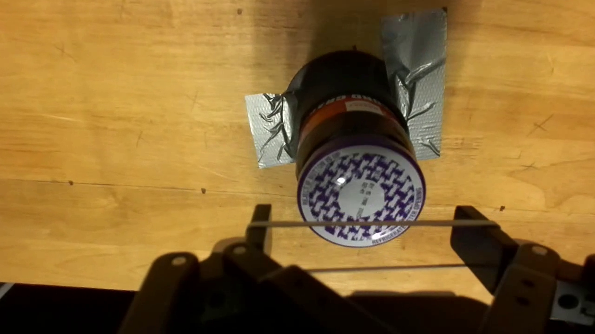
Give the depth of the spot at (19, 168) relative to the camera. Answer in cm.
33.6 cm
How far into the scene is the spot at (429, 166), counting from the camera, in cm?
30.6 cm
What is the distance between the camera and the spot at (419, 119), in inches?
11.2 in
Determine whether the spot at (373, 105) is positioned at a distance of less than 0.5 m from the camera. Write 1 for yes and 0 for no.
1
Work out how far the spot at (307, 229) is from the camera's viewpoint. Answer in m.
0.345 m
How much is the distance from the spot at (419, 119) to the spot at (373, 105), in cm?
10.5 cm
